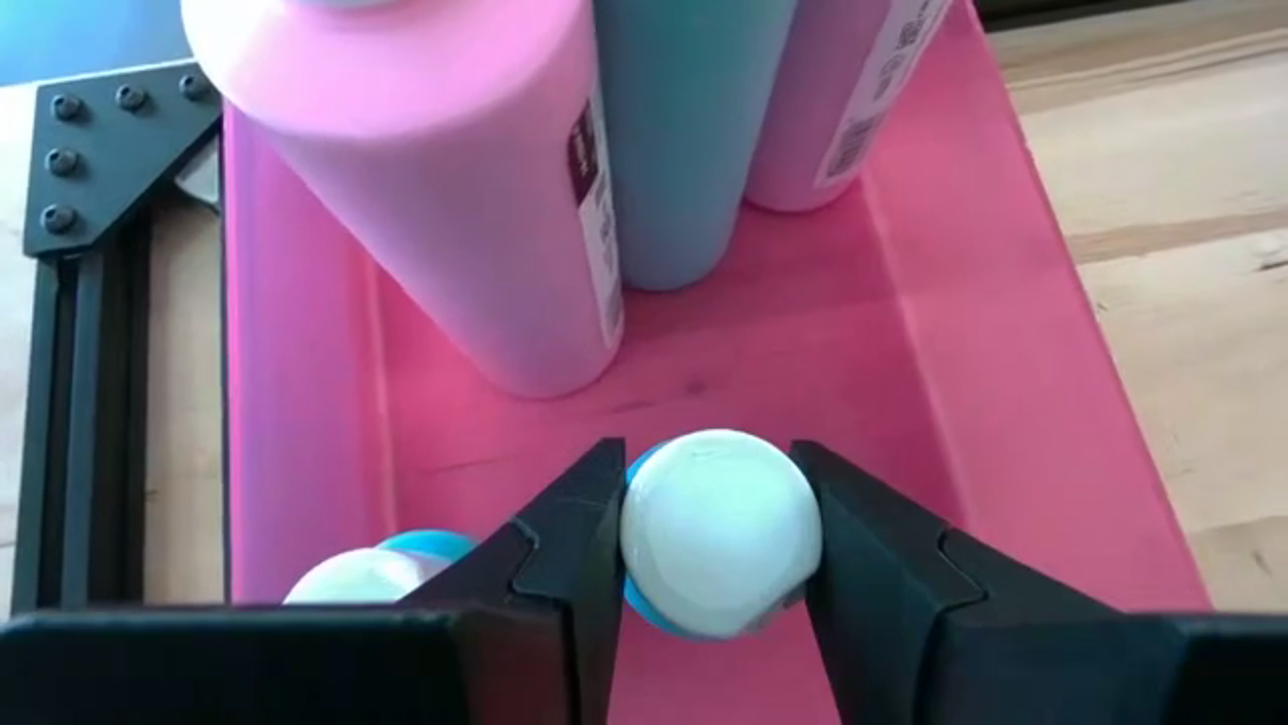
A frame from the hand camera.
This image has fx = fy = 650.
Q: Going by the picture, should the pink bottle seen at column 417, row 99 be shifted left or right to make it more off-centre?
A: left
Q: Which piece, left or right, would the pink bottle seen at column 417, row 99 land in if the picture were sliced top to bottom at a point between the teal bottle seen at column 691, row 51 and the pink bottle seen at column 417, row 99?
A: left
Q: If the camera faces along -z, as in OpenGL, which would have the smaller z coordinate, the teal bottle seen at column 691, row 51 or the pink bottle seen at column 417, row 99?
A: the teal bottle
